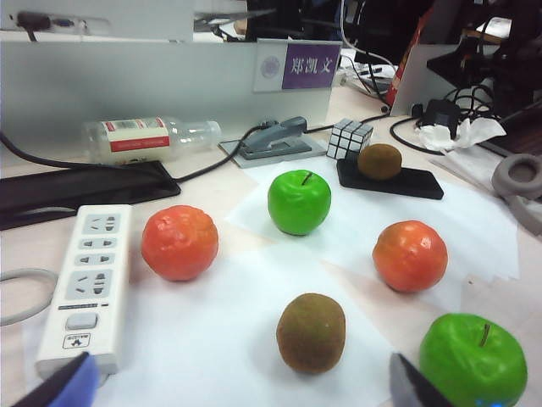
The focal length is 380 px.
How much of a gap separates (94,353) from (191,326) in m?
0.090

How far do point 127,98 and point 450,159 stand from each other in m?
0.575

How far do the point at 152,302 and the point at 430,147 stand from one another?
0.627 meters

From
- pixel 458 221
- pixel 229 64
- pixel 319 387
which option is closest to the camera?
pixel 319 387

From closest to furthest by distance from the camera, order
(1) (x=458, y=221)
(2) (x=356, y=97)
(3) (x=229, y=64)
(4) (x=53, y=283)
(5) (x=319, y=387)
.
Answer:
(5) (x=319, y=387)
(4) (x=53, y=283)
(1) (x=458, y=221)
(3) (x=229, y=64)
(2) (x=356, y=97)

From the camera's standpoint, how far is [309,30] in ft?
8.143

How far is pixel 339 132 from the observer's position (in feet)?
2.179

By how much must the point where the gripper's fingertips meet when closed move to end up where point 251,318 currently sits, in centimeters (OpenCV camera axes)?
(-1.6, 7.2, 27.7)

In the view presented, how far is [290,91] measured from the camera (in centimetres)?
71.2

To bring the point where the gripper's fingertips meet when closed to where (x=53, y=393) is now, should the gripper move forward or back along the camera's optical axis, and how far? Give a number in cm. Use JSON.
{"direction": "back", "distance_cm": 1.8}

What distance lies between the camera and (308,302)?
0.340m

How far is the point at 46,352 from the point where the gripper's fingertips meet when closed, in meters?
0.252

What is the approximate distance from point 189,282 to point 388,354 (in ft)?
0.679

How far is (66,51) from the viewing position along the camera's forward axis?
0.496 metres

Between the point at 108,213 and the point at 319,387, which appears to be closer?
the point at 319,387

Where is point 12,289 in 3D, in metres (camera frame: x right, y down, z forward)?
(-0.249, 0.080, 0.361)

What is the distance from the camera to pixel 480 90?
1021 mm

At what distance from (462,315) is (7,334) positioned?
15.19 inches

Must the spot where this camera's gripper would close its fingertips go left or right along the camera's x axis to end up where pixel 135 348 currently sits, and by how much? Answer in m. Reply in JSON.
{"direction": "left", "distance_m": 0.113}

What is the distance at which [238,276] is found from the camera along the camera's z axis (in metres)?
0.415

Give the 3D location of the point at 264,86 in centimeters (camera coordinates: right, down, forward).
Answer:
(-2.4, -20.7, 67.7)

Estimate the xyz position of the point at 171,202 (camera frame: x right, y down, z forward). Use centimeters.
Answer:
(-14.3, -0.3, 51.2)

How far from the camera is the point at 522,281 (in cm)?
47.6

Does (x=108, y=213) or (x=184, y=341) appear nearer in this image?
(x=184, y=341)

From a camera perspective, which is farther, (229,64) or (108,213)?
(229,64)

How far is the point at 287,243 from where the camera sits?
18.62 inches

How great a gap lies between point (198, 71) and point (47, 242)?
33.4cm
